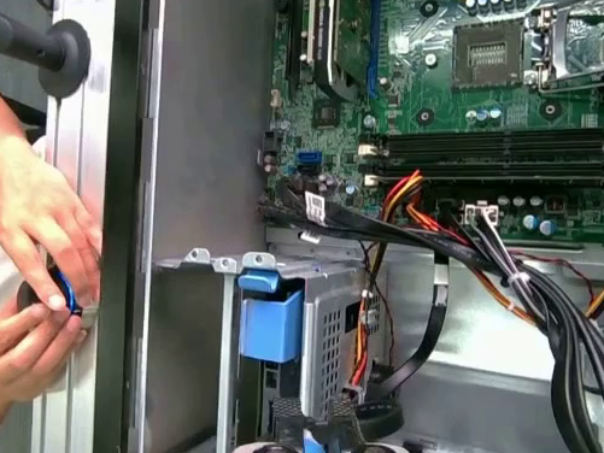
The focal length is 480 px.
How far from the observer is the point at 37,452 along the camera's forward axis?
0.506 m

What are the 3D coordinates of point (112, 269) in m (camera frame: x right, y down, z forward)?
(-0.093, 0.021, 0.231)

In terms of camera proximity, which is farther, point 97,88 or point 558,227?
point 97,88

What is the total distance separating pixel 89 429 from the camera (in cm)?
47.5

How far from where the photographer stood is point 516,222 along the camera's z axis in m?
0.299

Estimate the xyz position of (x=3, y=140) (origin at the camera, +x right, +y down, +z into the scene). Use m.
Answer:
(-0.319, -0.092, 0.491)

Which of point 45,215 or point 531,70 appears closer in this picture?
point 531,70

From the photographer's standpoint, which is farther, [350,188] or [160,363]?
[350,188]

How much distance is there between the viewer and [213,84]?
0.304 m

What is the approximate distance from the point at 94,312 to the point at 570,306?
413mm

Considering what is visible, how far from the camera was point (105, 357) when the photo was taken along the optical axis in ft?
0.761

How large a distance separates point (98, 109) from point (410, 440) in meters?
0.416

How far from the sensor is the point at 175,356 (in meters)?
0.284

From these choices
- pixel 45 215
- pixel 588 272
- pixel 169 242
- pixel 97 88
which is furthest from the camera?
pixel 97 88

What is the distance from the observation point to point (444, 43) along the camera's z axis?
32.0 cm

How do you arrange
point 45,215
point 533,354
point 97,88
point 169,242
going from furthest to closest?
point 97,88 > point 45,215 > point 533,354 > point 169,242

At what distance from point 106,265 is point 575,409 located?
217 millimetres

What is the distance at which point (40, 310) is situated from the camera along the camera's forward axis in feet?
1.381

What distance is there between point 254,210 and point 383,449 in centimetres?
26.2

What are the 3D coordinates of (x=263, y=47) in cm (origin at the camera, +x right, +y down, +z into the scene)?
(-3.0, -13.7, 36.3)

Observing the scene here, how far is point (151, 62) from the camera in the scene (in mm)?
231

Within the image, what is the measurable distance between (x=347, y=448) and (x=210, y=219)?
0.688 feet

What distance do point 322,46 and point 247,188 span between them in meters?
0.117
